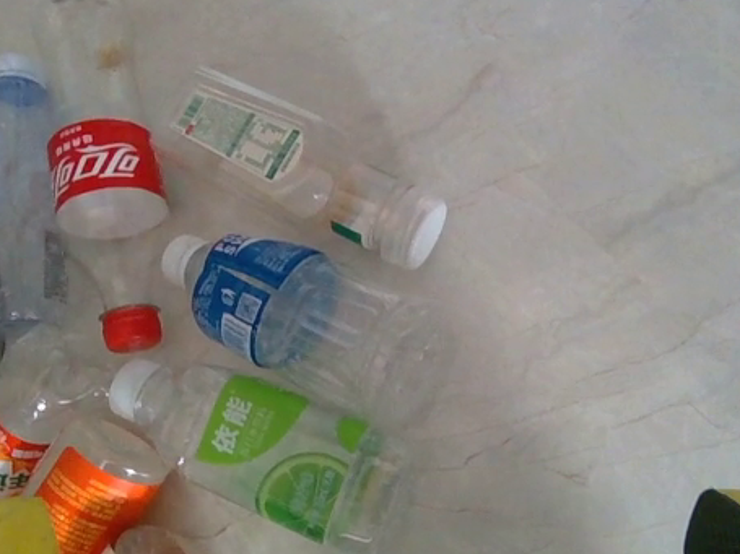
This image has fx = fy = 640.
The white-labelled bottle @ (x=304, y=463) is roughly 5.5 cm across.
From where the picture was taken, the white-labelled bottle @ (x=304, y=463) is about 28.4 cm away.
